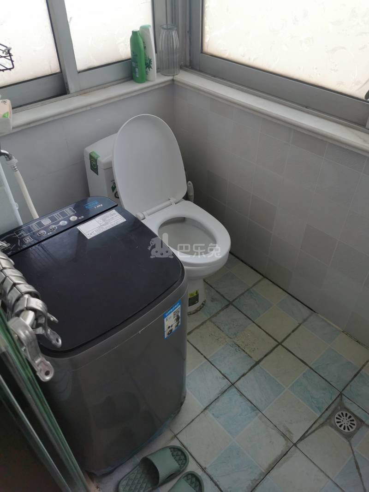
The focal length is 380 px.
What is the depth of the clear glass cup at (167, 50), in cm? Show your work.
Opposite edges: (169, 24), (168, 76)
Real size ≈ 23.9 cm
Size in the image = √((169 - 168)² + (76 - 24)²) = 52 px
Depth = focal length · real size / size in the image = 380 · 23.9 / 52 = 174.7 cm
